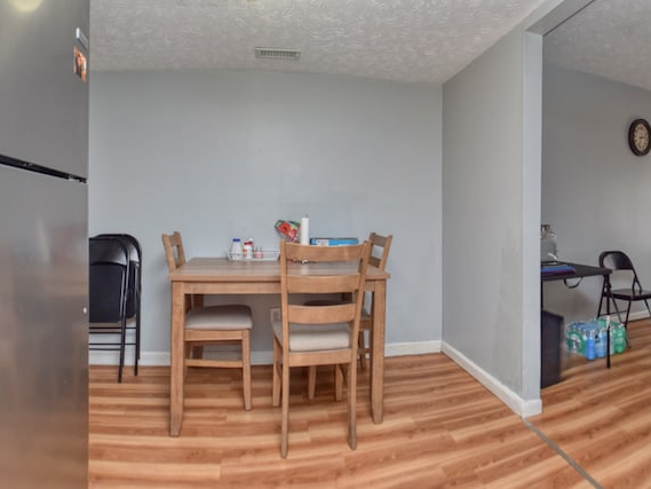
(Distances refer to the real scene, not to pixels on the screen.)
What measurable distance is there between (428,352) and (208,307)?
5.88ft

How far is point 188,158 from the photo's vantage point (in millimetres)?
2813

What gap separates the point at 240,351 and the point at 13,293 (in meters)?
2.30

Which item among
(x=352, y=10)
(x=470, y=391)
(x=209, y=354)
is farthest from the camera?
(x=209, y=354)

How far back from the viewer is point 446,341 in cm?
302

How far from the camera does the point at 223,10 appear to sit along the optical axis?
2.05 meters

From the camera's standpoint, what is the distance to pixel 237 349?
2.88 meters

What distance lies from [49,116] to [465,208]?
2506 mm

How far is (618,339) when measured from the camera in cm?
295

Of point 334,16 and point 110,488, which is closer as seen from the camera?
point 110,488

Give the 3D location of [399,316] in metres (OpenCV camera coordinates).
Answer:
(0.61, 0.59, 3.05)

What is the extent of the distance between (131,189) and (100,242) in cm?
44

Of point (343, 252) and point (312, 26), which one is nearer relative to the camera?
point (343, 252)

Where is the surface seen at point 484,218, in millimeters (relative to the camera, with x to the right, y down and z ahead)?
(1058, -174, 2472)

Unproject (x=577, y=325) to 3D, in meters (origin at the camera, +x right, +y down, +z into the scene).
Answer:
(2.05, 0.66, 3.02)

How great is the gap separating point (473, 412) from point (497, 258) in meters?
0.93

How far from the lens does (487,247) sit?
2.44 m

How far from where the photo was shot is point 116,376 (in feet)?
8.59

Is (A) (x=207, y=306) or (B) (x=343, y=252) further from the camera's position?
(A) (x=207, y=306)

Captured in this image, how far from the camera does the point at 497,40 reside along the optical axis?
2.29m

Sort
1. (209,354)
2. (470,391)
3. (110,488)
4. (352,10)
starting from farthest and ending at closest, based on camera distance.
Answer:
(209,354)
(470,391)
(352,10)
(110,488)

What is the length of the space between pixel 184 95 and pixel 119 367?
1.99 meters

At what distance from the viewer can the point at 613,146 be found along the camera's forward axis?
3.42 m
